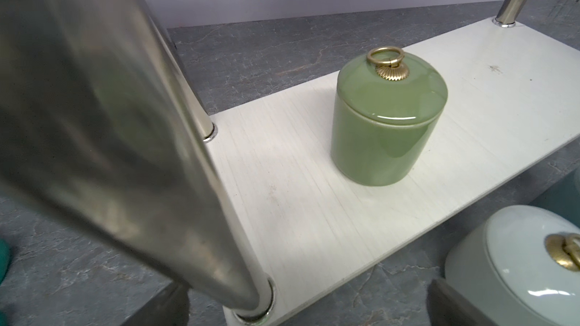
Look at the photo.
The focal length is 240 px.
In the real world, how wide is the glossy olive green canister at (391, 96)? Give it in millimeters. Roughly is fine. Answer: 67 millimetres.
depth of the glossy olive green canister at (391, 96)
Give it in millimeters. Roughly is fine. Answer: 154 millimetres.
